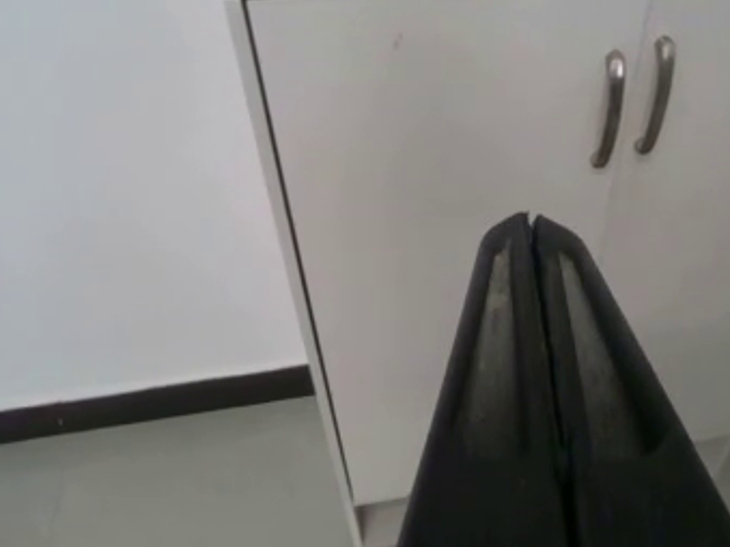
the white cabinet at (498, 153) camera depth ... 19 inches
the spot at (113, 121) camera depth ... 30 inches
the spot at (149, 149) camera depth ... 31 inches
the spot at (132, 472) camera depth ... 41 inches
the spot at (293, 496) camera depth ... 39 inches
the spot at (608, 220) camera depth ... 21 inches
